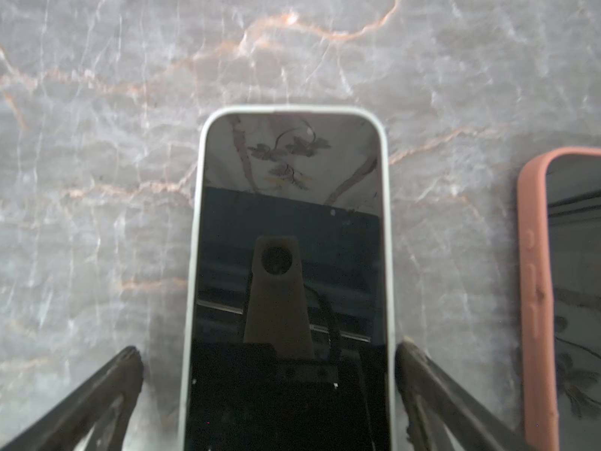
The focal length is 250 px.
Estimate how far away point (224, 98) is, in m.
0.117
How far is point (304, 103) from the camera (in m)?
0.116
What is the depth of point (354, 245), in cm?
9.5
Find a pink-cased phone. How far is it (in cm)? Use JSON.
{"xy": [536, 292], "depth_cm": 9.4}
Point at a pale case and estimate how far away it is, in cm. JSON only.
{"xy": [287, 234], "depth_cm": 9.8}
